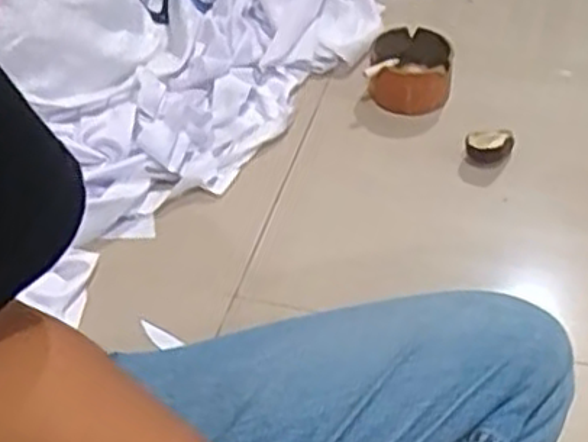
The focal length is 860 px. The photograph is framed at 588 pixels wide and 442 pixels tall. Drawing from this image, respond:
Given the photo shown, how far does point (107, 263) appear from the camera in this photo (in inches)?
30.07

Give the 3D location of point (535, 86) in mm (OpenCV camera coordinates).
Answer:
(512, -285, 1816)

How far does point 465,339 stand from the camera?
0.514m

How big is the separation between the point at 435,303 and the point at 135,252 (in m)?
0.325

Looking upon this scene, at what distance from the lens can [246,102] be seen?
876 millimetres

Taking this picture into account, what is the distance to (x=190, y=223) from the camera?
78.9 cm

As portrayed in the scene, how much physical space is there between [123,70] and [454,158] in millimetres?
326

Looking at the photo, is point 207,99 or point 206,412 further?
point 207,99

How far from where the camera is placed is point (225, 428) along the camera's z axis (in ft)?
1.545

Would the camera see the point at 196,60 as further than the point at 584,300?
Yes

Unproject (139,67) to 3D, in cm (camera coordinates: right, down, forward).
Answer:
(-14.4, -14.4, 85.5)

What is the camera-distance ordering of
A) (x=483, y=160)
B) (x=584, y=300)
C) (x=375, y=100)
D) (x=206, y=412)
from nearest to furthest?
(x=206, y=412)
(x=584, y=300)
(x=483, y=160)
(x=375, y=100)

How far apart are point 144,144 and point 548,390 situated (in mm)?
462

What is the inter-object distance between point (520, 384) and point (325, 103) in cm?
47.1

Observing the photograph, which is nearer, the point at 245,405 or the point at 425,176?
the point at 245,405

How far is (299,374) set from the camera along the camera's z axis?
49.8 centimetres

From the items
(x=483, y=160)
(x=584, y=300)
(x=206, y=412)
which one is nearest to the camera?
(x=206, y=412)

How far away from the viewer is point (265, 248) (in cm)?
75.8

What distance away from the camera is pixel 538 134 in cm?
186.4

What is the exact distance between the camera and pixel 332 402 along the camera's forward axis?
48.5 cm

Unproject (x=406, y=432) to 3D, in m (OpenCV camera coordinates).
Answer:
(0.064, 0.120, 0.480)

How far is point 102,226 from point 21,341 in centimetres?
39.0

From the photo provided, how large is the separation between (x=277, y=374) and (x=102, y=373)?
0.120 metres
